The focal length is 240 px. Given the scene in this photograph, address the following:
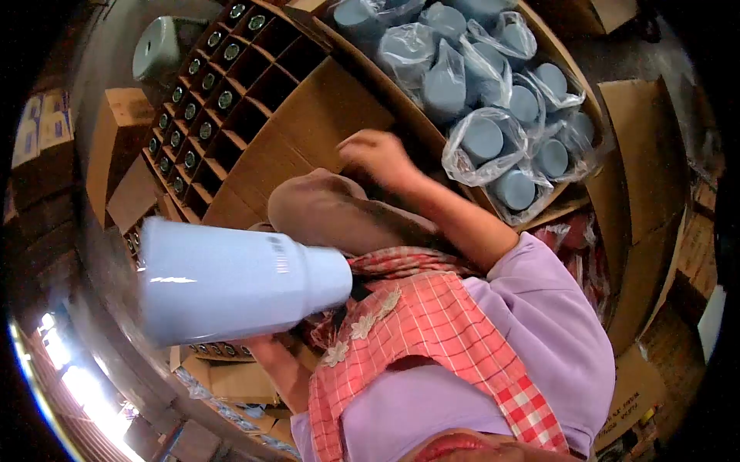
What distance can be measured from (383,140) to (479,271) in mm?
249

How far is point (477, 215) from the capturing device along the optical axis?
297mm

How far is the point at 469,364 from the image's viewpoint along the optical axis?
16.6cm

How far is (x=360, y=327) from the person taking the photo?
280 millimetres

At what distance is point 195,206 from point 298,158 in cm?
39.9

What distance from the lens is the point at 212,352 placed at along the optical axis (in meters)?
0.825

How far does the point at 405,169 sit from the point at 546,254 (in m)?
0.226

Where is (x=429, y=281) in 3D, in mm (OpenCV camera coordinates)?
(73, 56, 264)

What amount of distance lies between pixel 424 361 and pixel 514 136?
0.485 m

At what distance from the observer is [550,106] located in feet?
1.178

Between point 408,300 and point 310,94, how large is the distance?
48.3cm

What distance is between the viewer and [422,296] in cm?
24.8

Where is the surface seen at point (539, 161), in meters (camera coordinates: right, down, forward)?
(0.397, -0.162, 0.424)

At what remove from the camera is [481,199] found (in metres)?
0.498

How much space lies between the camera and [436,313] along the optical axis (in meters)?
0.224

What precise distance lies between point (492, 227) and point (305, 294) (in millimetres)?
257

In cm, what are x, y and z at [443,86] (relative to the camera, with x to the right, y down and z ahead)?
(15.5, -29.2, 39.3)

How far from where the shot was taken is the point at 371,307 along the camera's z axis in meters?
0.304
